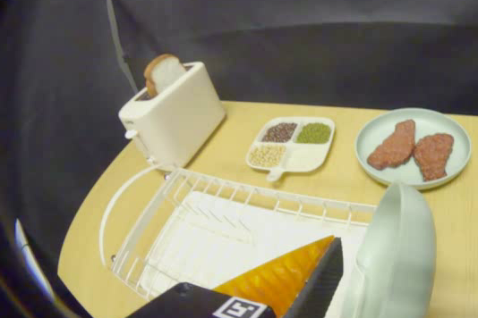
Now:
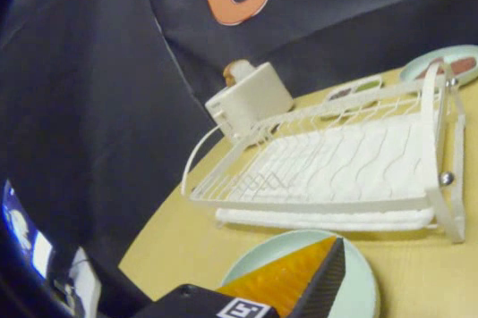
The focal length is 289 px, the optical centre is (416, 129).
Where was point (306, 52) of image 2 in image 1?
[252, 48]
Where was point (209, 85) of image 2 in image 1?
[140, 52]
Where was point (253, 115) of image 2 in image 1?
[172, 147]
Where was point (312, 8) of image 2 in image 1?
out of view
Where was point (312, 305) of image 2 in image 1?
on the gripper
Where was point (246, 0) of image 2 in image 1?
out of view
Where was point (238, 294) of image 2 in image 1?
on the gripper
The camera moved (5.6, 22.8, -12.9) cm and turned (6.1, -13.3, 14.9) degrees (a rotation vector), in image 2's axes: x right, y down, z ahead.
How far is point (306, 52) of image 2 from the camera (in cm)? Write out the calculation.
Match in image 1: (252, 48)
Lens distortion: too large to triangulate
Estimated depth ≈ 88.9 cm
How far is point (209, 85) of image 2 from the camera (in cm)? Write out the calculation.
Match in image 1: (140, 52)
Lens distortion: too large to triangulate
Estimated depth ≈ 97.6 cm
